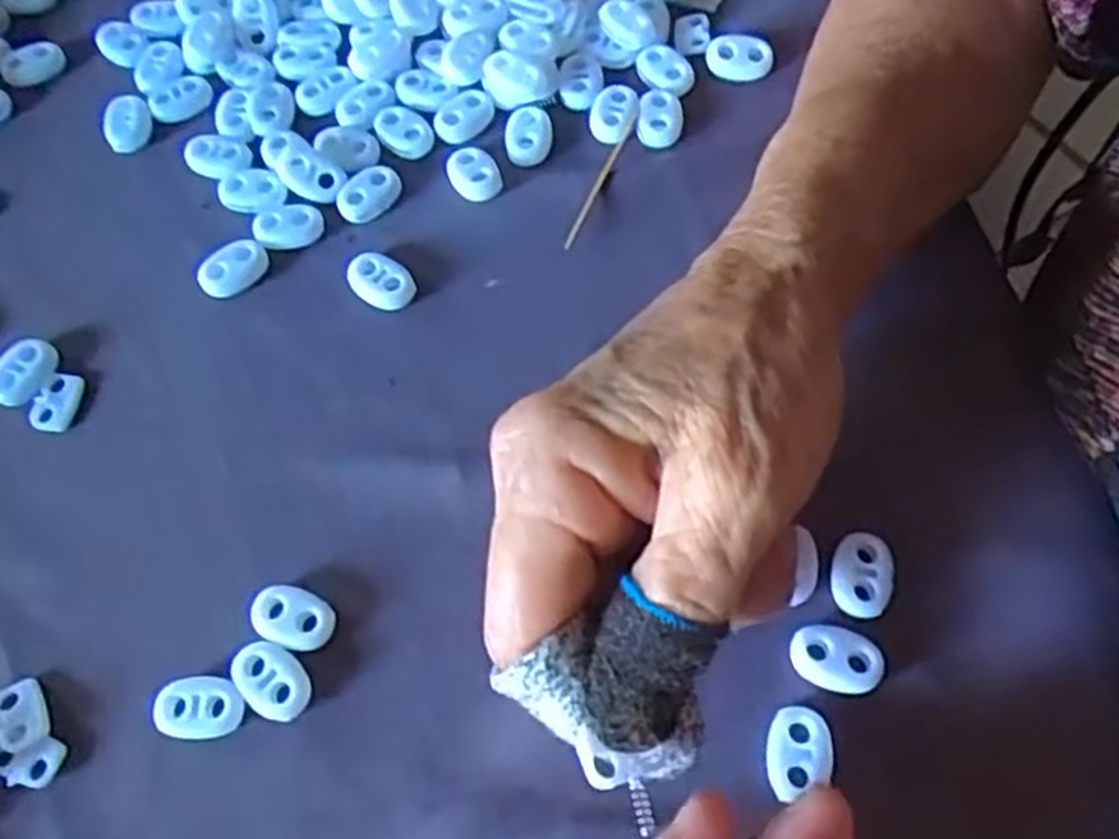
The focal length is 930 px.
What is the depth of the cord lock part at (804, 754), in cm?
22.8
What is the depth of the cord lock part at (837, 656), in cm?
23.4
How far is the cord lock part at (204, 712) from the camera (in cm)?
23.8
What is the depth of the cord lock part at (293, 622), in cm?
24.8
